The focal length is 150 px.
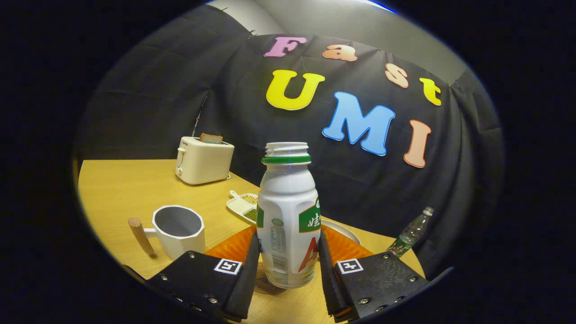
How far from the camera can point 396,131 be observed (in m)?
0.556

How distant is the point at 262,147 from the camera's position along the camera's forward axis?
72.3 cm

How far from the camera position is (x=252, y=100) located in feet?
2.327

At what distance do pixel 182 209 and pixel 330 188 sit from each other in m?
0.605

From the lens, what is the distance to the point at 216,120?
770 mm

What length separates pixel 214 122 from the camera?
772 mm

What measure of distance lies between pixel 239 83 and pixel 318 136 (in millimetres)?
605

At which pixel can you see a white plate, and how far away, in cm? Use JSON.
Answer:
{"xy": [344, 230], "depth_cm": 40.7}

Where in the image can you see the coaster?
[265, 283]

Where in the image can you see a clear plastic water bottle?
[411,234]

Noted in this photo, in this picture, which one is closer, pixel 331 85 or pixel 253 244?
pixel 253 244

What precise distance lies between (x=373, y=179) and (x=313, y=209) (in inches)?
24.84

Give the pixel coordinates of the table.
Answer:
(117, 189)

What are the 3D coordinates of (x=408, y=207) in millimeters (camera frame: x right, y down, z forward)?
(632, 242, 571)

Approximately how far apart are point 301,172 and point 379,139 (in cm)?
64.8

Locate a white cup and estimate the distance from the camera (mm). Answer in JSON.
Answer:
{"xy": [179, 228], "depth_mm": 168}

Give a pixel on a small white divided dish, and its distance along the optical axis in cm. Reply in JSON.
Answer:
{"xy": [243, 206], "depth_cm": 40.0}

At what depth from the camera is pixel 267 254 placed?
0.107 metres

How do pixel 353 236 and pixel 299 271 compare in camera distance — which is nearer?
pixel 299 271

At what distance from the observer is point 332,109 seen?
0.623 meters

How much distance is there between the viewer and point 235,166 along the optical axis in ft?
2.532

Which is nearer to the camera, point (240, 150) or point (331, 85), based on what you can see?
point (331, 85)

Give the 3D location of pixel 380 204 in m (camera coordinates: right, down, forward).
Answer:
(0.442, 0.206, 0.614)
